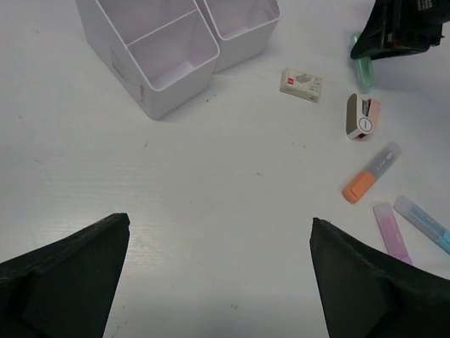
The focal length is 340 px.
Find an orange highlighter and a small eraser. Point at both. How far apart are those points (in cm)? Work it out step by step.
Orange highlighter: pixel (383, 161), depth ≈ 45.7 cm
Small eraser: pixel (300, 84), depth ≈ 45.4 cm
Difference across the image ≈ 15.4 cm
Depth difference = 45.7 - 45.4 = 0.3 cm
Total distance = √(difference across the image² + depth difference²) = √(15.4² + 0.3²) = 15.4 cm
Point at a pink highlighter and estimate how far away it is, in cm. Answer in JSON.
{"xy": [385, 217], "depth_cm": 44.3}
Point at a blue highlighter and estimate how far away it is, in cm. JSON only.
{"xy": [447, 241], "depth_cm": 44.7}
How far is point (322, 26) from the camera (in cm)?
51.3
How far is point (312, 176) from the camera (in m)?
0.44
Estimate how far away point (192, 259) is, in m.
0.38
